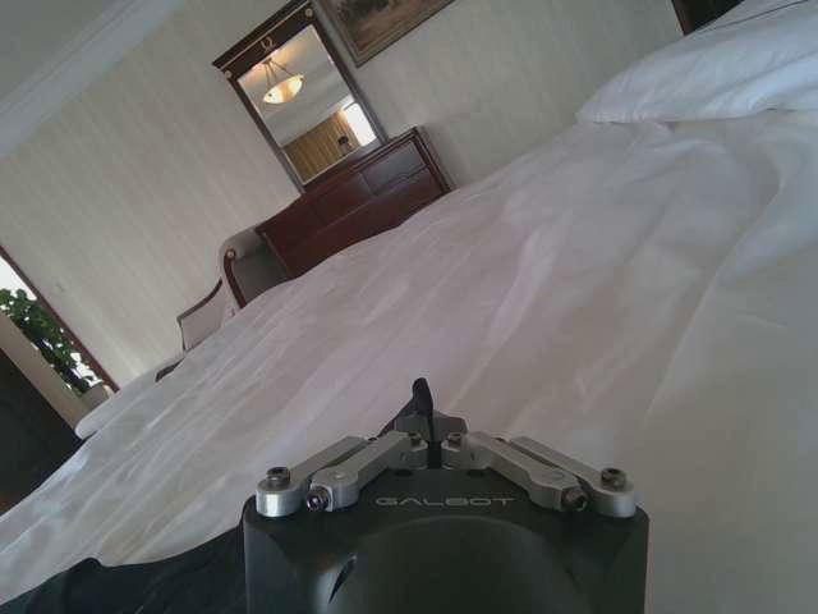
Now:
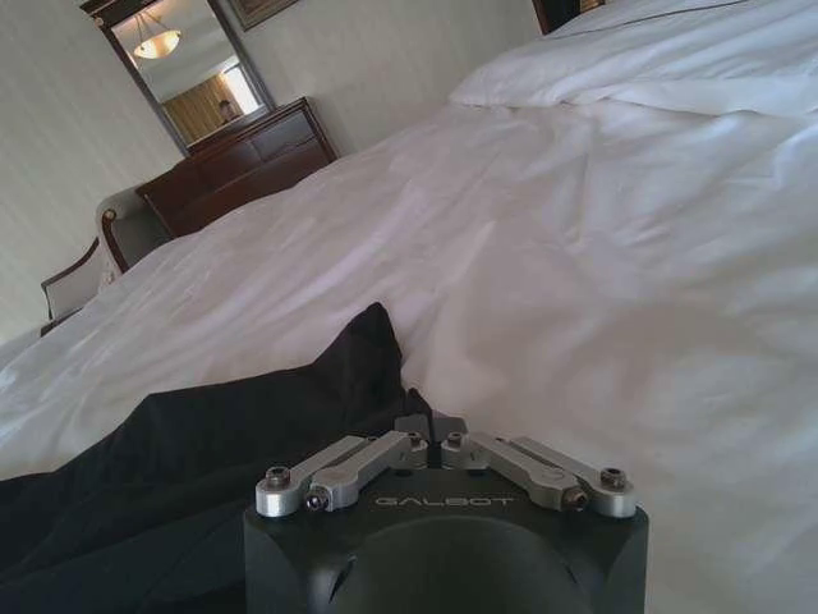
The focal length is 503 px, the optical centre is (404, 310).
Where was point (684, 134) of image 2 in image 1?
out of view
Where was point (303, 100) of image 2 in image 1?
[414, 130]
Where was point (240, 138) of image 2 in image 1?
[353, 173]
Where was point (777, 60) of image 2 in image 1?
out of view
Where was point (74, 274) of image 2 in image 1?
[204, 309]
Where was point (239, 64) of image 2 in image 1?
[356, 100]
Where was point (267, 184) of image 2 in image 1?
[379, 219]
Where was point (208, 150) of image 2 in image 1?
[322, 186]
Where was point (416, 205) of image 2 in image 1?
[540, 281]
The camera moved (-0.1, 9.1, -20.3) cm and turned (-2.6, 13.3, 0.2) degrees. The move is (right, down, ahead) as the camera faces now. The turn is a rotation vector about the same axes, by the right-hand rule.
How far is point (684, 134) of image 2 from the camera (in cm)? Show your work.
In image 1: out of view, so can't triangulate
Depth ≈ 43.5 cm
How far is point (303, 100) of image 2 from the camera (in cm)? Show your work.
In image 1: (414, 130)
Lens distortion: small
Without the rotation = (414, 130) rotated by (2.6, -13.3, -0.2) degrees = (294, 99)
Shift in x = 294 − 303 = -9 px, too small to triangulate
Depth ≈ 291.2 cm
